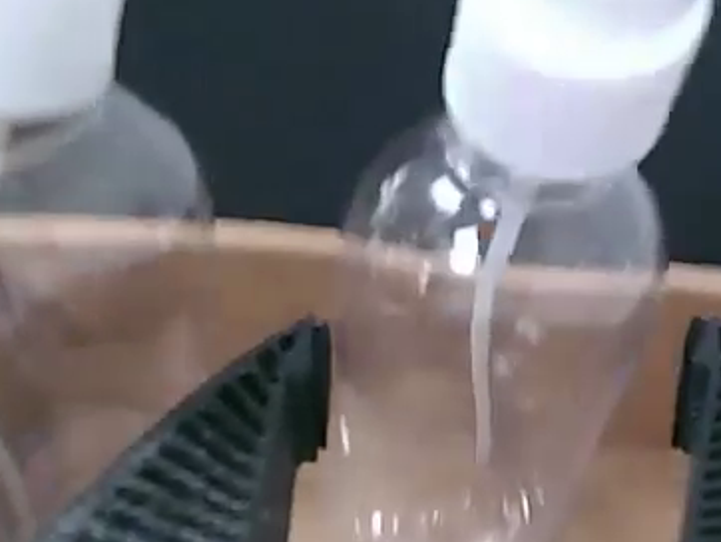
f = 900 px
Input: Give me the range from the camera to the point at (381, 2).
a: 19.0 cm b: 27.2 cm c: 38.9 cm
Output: b: 27.2 cm
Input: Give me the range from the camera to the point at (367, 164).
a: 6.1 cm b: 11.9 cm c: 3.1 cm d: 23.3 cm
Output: d: 23.3 cm
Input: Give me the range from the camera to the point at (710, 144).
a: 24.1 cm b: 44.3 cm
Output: a: 24.1 cm
